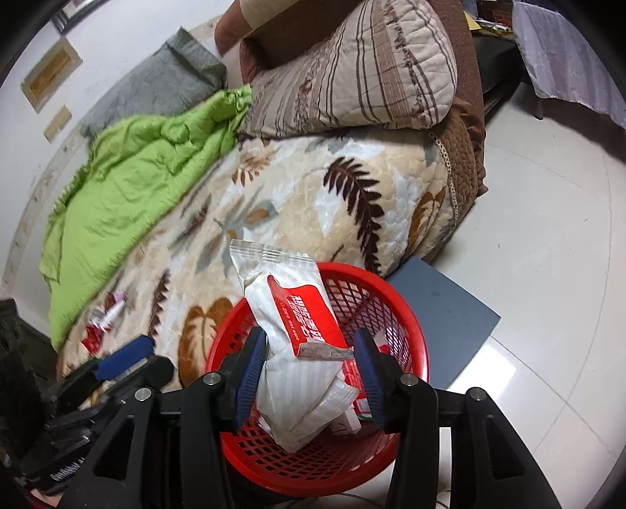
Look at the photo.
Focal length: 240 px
pixel (365,318) depth: 10 inches
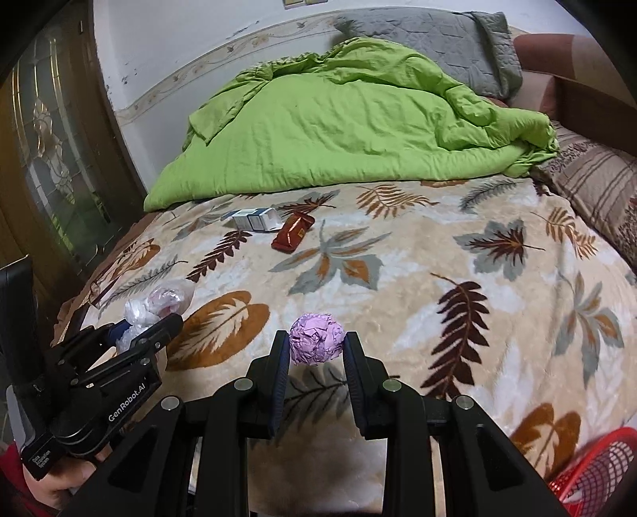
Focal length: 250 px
pixel (248,126) depth: 23 inches
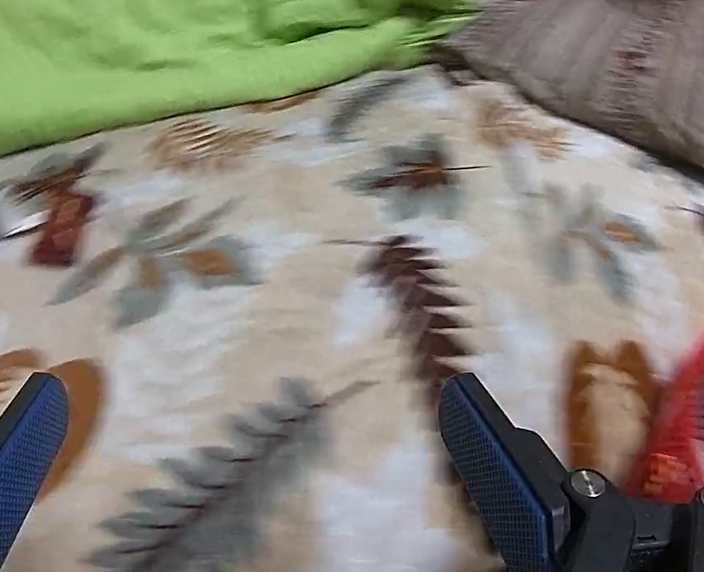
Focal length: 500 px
pixel (245,502) depth: 9 inches
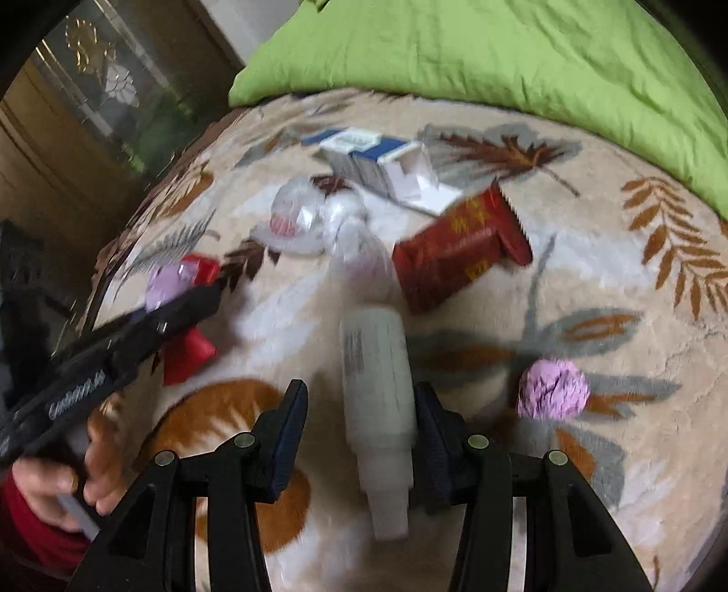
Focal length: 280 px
pixel (340,161) depth: 7 inches
